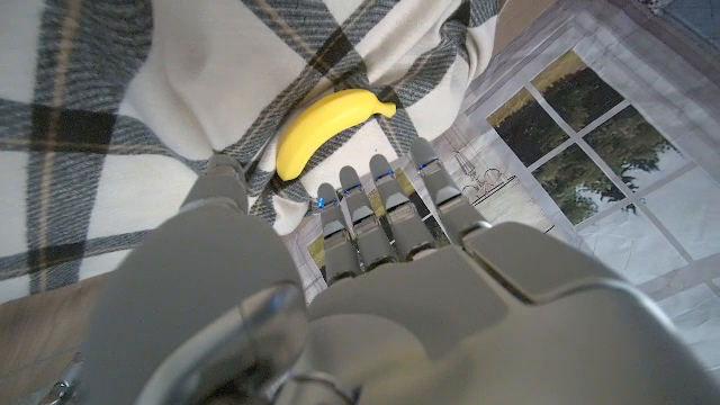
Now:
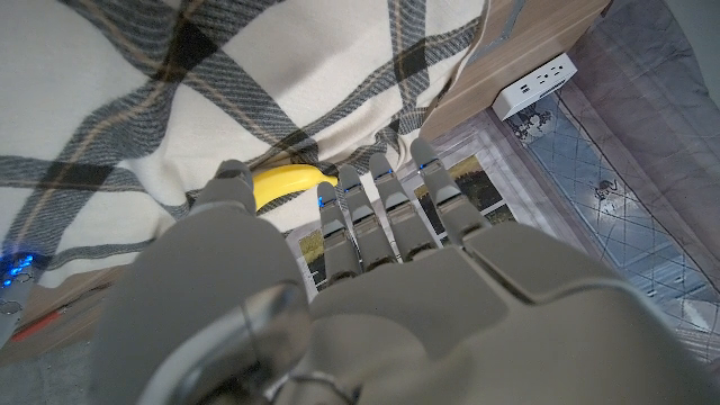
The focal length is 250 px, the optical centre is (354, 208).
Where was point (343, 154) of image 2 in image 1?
[398, 71]
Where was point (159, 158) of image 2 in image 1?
[161, 82]
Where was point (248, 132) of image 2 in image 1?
[271, 36]
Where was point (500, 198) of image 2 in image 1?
[620, 99]
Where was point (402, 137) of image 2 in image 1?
[473, 33]
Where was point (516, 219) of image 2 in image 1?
[650, 125]
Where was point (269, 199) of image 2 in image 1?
[315, 145]
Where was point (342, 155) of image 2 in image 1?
[397, 73]
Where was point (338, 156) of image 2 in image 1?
[392, 75]
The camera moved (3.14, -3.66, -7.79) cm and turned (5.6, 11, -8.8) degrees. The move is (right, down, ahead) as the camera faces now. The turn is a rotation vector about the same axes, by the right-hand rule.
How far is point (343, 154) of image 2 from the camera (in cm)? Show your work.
Same point in image 1: (398, 71)
Lens distortion: small, but non-square pixels can throw off triangulation
Depth by eye ≈ 37.9 cm
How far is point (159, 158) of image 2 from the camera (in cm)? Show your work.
Same point in image 1: (161, 82)
Lens distortion: small, but non-square pixels can throw off triangulation
Depth by eye ≈ 21.2 cm
